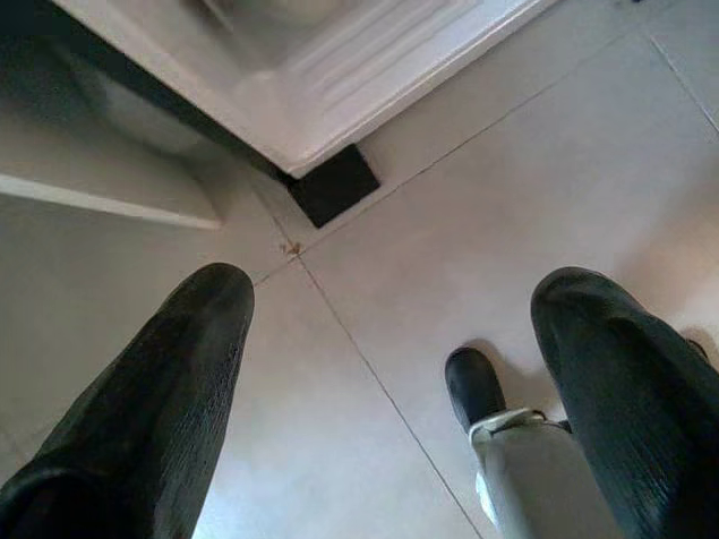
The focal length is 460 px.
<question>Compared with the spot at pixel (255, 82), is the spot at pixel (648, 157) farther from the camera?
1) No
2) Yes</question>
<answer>2</answer>
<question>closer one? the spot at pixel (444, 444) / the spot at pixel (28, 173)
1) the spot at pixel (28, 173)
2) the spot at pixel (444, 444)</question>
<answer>1</answer>
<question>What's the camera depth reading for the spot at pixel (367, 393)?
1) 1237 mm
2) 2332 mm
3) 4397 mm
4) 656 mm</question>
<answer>4</answer>
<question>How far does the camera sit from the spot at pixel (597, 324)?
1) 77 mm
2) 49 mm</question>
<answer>1</answer>
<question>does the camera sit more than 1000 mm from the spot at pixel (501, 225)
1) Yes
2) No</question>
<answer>2</answer>
